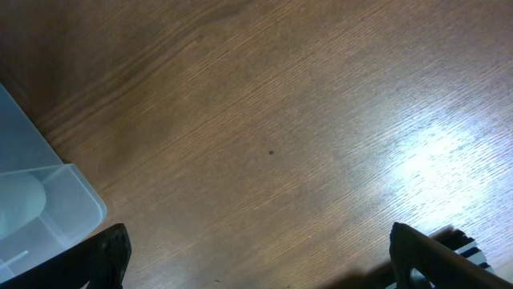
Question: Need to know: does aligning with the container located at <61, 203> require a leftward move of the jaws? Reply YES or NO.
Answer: YES.

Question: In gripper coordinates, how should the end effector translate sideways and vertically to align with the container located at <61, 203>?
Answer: 22.3 cm to the left / 11.4 cm down.

